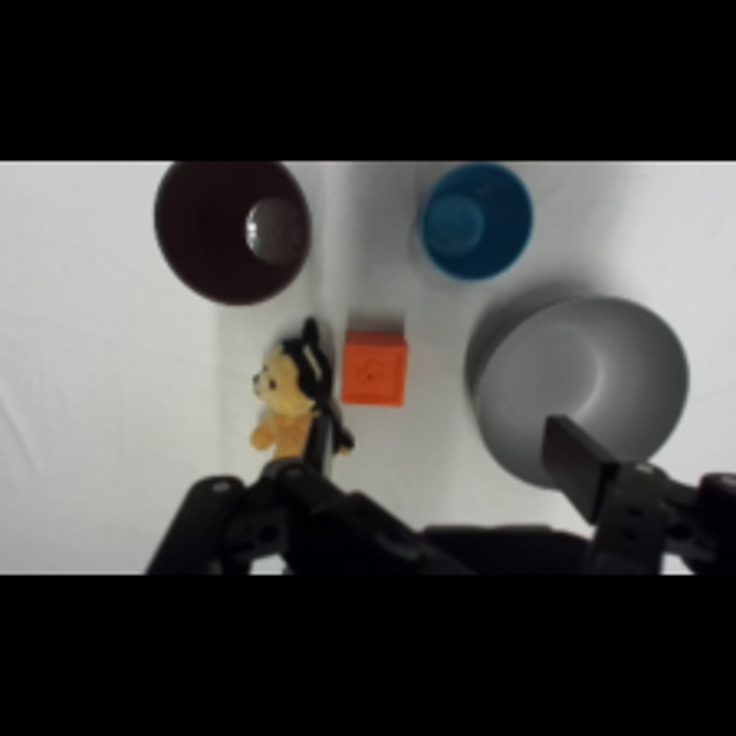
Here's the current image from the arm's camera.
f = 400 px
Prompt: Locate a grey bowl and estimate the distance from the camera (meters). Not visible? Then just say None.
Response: (579, 389), 0.385 metres

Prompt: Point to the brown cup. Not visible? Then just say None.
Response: (234, 231)

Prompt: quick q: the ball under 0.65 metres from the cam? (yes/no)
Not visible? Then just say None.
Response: None

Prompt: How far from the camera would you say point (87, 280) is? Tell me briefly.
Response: Point (87, 280) sits about 0.367 metres away.

